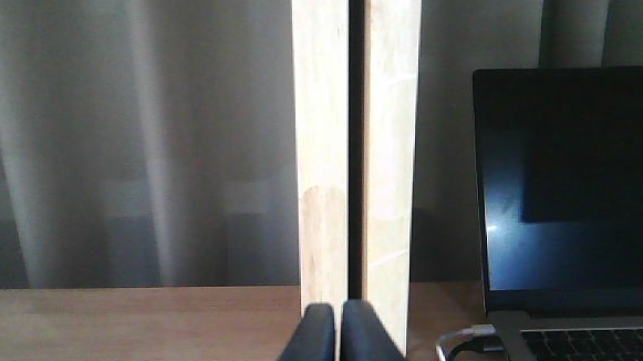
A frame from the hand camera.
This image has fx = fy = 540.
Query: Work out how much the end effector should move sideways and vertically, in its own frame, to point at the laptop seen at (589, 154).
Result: Move 214 mm to the right and 58 mm down.
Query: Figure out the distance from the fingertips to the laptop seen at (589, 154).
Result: It's 400 mm.
